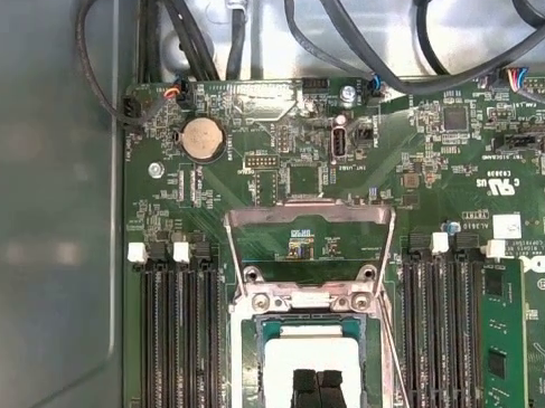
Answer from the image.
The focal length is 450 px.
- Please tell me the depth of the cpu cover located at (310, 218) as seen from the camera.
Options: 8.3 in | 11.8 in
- 8.3 in
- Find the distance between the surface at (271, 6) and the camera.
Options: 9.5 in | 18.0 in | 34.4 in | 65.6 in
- 9.5 in
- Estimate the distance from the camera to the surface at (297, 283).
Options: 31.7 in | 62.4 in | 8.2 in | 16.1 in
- 8.2 in
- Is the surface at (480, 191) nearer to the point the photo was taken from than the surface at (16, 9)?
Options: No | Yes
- No
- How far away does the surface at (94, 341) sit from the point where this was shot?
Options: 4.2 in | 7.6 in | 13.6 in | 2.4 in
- 7.6 in
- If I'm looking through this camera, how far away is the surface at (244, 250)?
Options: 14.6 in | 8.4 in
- 8.4 in
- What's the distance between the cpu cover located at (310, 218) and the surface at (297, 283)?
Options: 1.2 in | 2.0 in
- 1.2 in
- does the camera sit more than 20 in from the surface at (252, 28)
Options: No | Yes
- No
